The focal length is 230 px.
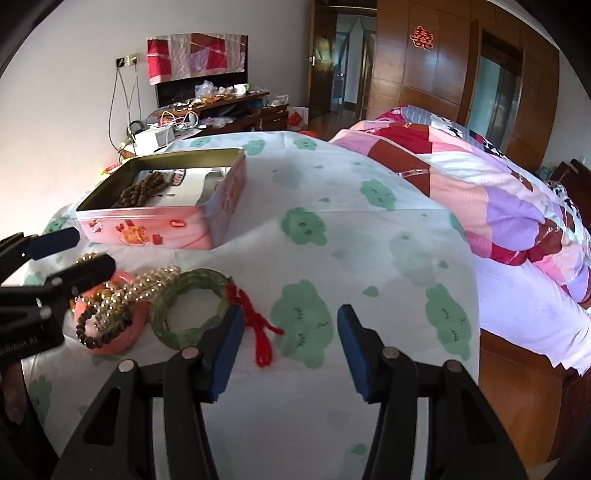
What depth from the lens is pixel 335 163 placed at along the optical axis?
34.0 cm

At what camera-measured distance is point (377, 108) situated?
7.956ft

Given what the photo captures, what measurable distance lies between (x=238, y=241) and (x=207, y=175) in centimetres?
10.8

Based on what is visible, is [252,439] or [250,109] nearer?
[252,439]

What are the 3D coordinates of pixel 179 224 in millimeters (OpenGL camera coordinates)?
(-98, 24, -186)

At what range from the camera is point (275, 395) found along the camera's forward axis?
0.384 feet

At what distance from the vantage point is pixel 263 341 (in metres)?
0.137

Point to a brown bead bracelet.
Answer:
(142, 190)

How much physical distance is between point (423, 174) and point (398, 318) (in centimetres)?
46.5

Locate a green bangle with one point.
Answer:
(185, 314)

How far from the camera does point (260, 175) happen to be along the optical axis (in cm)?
31.3

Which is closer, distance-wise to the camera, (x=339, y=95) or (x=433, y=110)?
(x=433, y=110)

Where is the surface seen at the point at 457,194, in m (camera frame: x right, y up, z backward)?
(0.407, 0.137, -0.422)

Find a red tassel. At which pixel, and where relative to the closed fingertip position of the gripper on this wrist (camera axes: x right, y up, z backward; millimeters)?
[259,332], offset (-20, -16, -10)

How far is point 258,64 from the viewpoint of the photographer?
1686mm

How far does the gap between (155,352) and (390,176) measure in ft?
1.184

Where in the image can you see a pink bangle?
(126, 334)

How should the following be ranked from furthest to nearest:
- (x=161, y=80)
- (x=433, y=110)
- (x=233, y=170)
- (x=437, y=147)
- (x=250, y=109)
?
(x=433, y=110), (x=250, y=109), (x=161, y=80), (x=437, y=147), (x=233, y=170)

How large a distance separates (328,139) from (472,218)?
7.376 ft

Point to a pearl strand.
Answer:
(148, 284)

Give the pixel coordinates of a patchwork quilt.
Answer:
(499,207)

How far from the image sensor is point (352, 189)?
0.285 meters

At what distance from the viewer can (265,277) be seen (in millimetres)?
186
